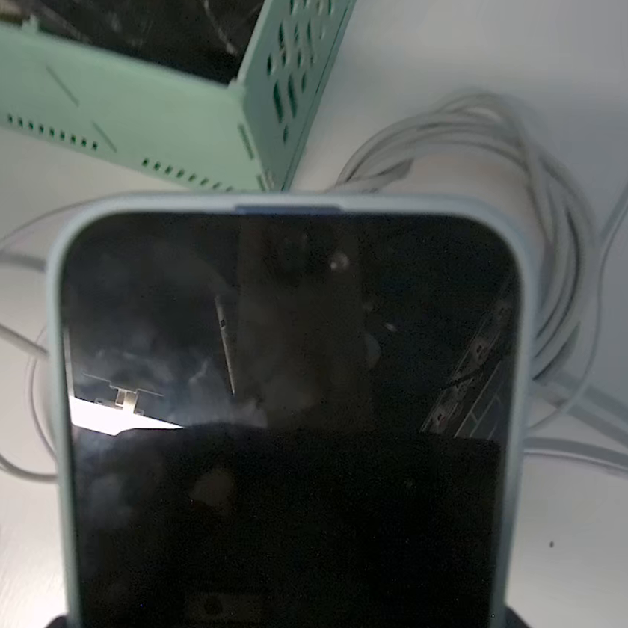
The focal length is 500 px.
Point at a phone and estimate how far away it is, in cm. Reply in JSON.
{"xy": [293, 358], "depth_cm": 8.0}
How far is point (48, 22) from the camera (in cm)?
16.8
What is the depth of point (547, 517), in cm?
21.3
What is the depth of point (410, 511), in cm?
8.4
